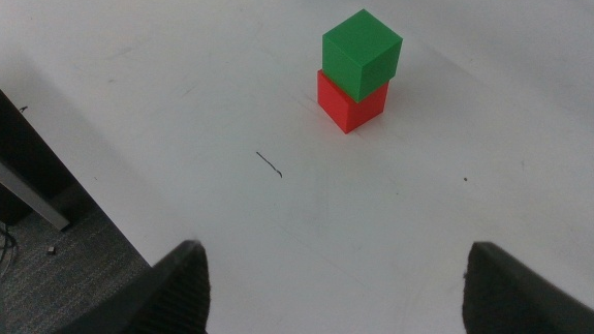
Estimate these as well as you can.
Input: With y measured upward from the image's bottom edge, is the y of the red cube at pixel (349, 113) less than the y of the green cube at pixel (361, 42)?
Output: Yes
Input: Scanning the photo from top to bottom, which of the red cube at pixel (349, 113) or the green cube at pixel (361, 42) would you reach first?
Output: The green cube
